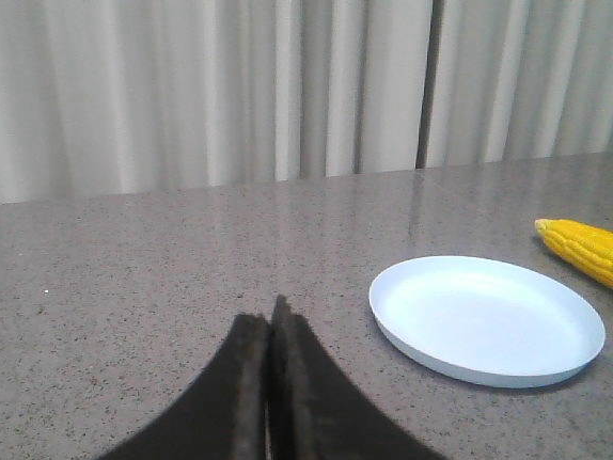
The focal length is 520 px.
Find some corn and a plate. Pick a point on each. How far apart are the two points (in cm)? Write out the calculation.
Corn: at (585, 246), depth ≈ 51.6 cm
Plate: at (488, 322), depth ≈ 45.1 cm
Difference across the image ≈ 13.7 cm
Depth difference = 51.6 − 45.1 = 6.5 cm
Distance = √(difference across the image² + depth difference²) = √(13.7² + 6.5²) = 15.2 cm
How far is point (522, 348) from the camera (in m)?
0.417
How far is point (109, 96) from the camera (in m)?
0.727
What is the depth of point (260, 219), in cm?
67.7
